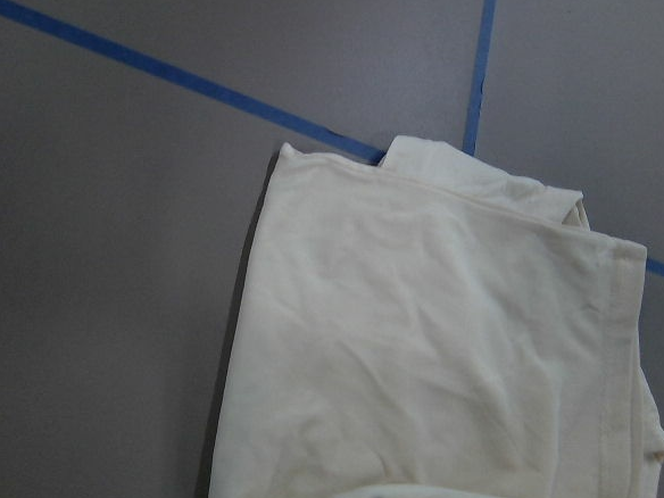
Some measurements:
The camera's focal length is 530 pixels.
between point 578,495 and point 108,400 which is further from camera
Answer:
Point 578,495.
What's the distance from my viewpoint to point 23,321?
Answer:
About 25.1 cm.
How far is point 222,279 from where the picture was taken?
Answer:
About 28.9 cm.
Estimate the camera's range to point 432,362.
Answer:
About 31.4 cm.
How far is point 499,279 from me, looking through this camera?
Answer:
About 34.4 cm.
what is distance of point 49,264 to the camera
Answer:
About 26.1 cm.
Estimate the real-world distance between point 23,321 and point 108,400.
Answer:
About 5.6 cm.
